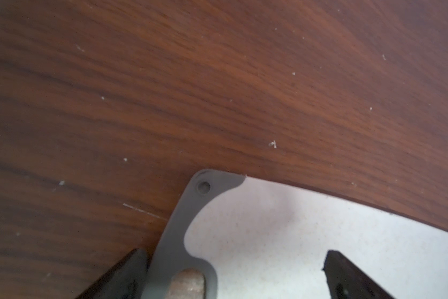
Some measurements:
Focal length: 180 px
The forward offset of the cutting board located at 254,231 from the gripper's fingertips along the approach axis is 13 mm.
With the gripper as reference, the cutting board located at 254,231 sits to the right.
